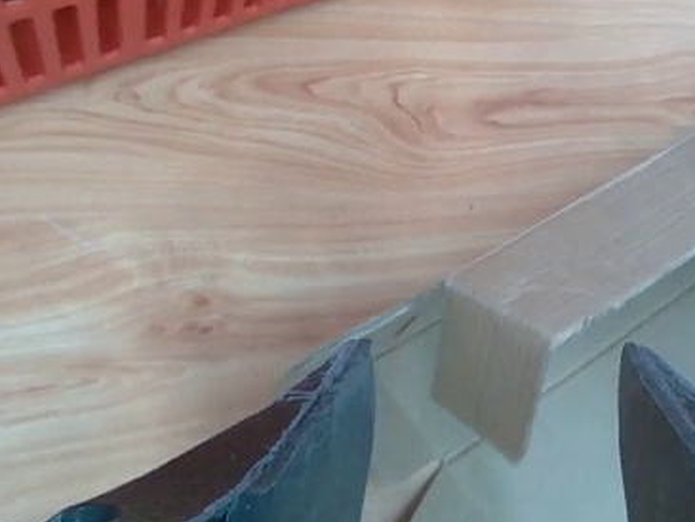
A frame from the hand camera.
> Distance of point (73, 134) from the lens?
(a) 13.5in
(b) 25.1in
(a)
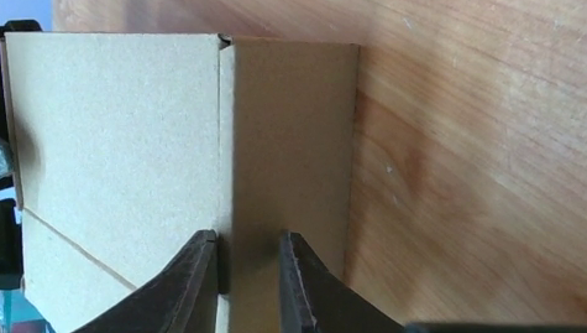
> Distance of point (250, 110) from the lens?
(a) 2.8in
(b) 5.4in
(b)
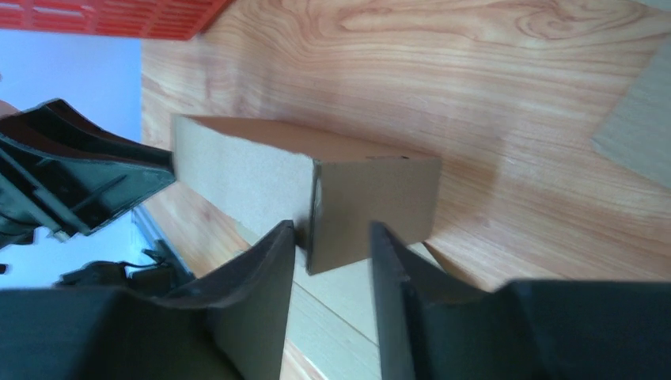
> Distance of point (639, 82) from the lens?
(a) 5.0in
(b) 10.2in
(a)
